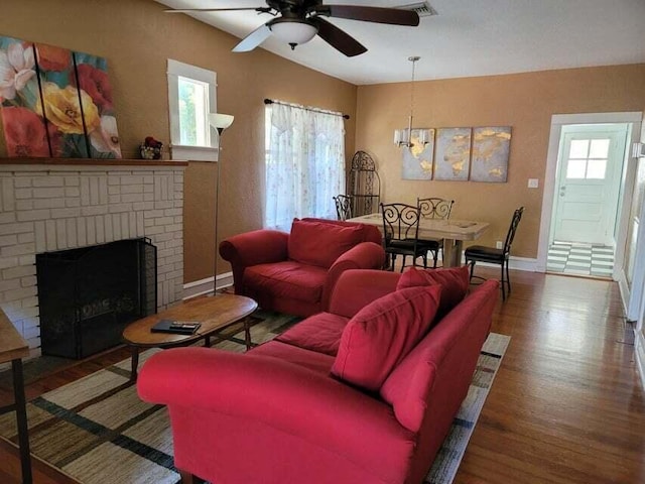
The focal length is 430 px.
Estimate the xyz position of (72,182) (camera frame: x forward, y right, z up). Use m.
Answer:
(2.85, -1.66, 0.40)

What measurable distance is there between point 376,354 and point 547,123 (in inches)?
209

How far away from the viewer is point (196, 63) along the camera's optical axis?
13.1 feet

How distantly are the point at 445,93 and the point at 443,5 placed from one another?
9.44 feet

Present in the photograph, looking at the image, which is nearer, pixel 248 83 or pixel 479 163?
pixel 248 83

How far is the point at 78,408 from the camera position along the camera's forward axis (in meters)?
2.28

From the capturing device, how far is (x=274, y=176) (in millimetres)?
5156

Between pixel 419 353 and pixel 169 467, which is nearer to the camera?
pixel 419 353

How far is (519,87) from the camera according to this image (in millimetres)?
5641

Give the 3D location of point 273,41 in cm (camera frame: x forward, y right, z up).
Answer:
(455, -52, 212)

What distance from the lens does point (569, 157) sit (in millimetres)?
7777

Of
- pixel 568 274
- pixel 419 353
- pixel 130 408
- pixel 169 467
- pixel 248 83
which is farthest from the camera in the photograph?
pixel 568 274

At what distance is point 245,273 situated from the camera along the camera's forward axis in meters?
3.62

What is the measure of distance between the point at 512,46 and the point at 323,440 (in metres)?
4.57

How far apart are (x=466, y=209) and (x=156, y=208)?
439 centimetres

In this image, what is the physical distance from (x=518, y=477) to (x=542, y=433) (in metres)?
0.43

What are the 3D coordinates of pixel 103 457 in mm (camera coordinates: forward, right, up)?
(1910, -977, -959)

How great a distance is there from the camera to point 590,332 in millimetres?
3607

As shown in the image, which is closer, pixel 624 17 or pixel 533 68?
pixel 624 17

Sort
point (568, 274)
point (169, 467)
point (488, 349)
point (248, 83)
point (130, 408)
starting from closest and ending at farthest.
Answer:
point (169, 467) → point (130, 408) → point (488, 349) → point (248, 83) → point (568, 274)

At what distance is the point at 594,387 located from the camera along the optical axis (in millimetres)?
2686

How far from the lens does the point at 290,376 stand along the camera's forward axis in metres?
1.35

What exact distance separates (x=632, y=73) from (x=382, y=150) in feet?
10.7
